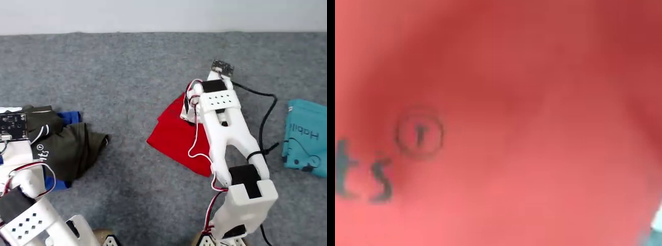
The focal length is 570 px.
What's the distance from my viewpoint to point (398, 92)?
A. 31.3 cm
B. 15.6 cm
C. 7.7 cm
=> B.
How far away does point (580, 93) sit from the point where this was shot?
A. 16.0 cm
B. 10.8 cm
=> A.
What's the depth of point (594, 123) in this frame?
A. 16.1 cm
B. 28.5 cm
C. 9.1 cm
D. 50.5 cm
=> A.
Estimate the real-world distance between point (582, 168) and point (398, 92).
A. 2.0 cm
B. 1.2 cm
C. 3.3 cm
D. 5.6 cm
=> D.
